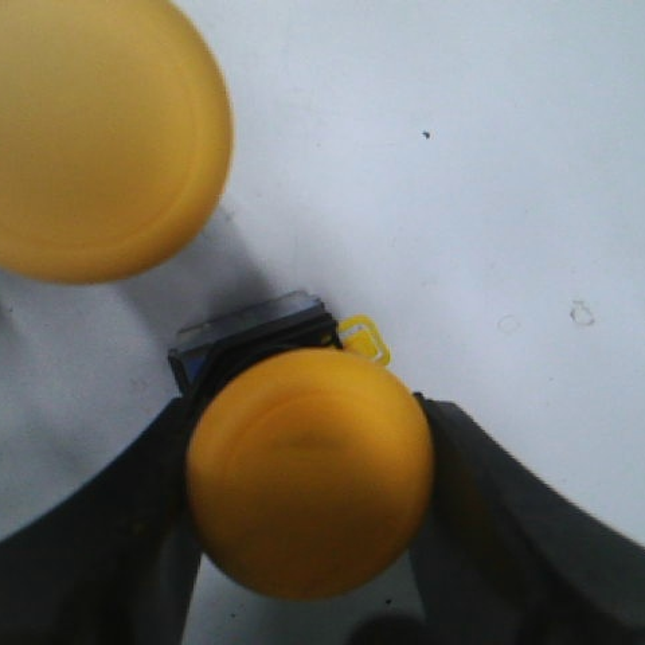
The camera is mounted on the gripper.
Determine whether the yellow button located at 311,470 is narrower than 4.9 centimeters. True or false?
true
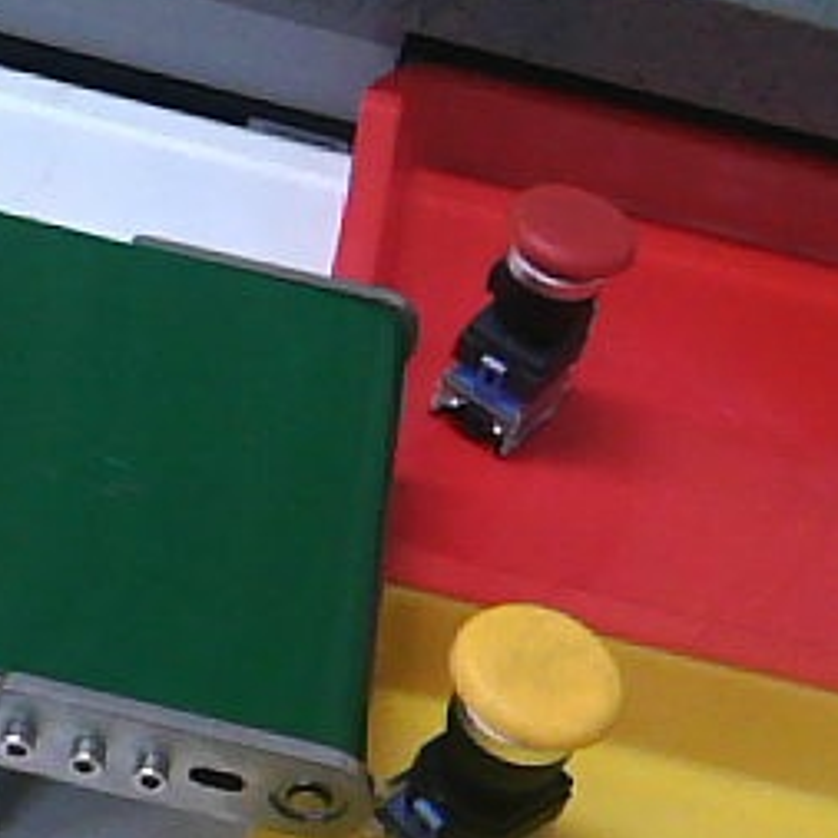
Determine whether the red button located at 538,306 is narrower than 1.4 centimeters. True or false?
false
